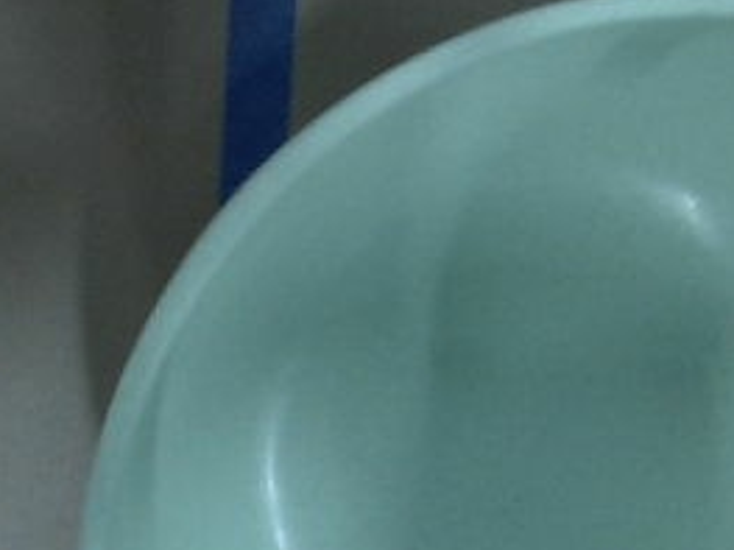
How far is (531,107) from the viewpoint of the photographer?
0.18 meters

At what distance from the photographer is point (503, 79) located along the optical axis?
6.74 inches

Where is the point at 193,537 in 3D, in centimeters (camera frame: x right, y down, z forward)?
(-2.4, 3.6, 18.3)

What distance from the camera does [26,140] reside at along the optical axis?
18.4 centimetres

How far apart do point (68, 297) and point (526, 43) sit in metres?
0.08

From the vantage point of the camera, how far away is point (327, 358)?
0.19 meters

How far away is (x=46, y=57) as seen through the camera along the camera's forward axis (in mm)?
182

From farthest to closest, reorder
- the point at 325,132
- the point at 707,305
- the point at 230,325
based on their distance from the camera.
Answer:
the point at 707,305, the point at 230,325, the point at 325,132

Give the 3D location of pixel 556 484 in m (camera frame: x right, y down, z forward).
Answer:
(0.028, 0.031, 0.206)

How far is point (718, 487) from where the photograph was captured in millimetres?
209

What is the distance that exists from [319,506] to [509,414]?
0.104 feet

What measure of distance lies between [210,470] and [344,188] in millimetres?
44

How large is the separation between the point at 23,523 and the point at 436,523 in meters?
0.06

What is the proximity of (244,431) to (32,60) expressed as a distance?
0.203 ft

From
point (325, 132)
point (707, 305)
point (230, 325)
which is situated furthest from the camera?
point (707, 305)

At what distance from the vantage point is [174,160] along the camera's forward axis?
0.19m

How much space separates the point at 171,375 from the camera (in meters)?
0.17

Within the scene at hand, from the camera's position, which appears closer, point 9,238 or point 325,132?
point 325,132

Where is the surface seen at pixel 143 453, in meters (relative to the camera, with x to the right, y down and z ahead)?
(-0.028, 0.022, 0.160)

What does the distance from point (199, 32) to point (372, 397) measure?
6.0 centimetres

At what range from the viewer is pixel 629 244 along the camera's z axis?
7.82 inches

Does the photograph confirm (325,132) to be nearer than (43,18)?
Yes

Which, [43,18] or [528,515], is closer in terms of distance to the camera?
[43,18]
